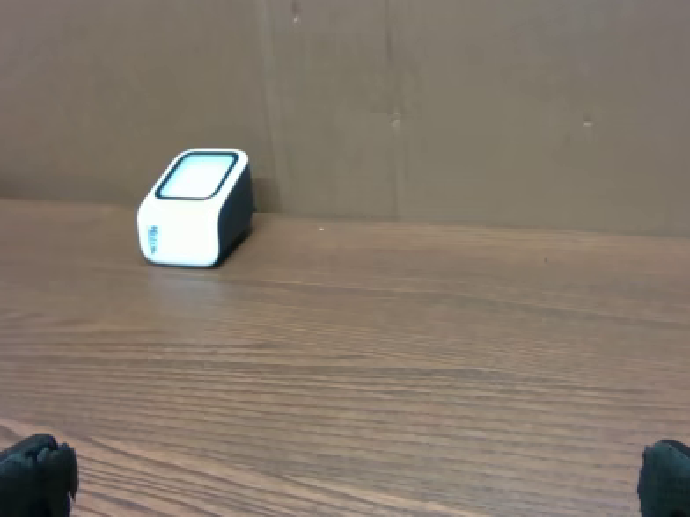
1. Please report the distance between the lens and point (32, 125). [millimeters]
787 mm
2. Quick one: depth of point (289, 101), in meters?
0.64 m
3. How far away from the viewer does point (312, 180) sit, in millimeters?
671 mm
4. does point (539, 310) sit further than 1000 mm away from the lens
nope
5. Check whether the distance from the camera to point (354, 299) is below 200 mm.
nope
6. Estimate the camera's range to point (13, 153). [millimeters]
824 mm
